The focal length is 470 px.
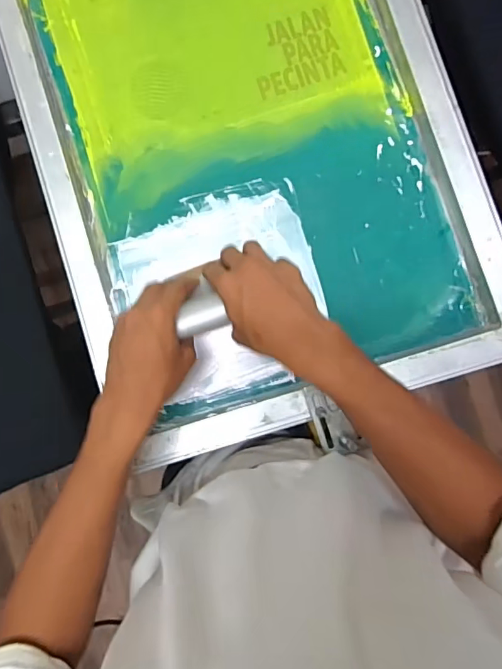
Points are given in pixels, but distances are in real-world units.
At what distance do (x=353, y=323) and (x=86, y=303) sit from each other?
0.303 metres

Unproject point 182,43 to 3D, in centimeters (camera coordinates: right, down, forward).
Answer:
(-8.3, -35.0, 54.0)

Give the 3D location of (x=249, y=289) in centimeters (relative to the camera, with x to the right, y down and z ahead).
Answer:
(-0.3, -4.0, 39.9)

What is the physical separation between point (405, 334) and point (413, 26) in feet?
1.120

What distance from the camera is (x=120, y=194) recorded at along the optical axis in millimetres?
542

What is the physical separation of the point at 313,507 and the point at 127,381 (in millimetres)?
176

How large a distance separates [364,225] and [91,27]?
1.328 feet

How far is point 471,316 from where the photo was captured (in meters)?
0.551

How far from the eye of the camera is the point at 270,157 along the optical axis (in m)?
0.545

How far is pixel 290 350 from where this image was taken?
0.381 metres

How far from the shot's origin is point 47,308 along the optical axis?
0.586 m

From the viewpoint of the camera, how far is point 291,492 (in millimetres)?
397

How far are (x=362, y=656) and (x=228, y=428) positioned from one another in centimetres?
31.1

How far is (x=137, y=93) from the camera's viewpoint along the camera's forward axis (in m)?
0.540

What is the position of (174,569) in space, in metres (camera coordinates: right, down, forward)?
(-0.054, 0.159, 0.331)

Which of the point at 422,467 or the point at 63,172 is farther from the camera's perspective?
the point at 63,172

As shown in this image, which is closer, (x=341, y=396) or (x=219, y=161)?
(x=341, y=396)

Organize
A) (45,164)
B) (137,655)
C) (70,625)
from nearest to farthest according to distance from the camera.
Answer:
(137,655) < (70,625) < (45,164)

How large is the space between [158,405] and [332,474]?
0.162 meters

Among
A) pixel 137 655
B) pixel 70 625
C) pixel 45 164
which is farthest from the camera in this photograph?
pixel 45 164

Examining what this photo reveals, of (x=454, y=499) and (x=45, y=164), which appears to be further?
(x=45, y=164)

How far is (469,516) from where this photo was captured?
36.4 cm

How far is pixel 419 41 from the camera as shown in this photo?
0.516 metres
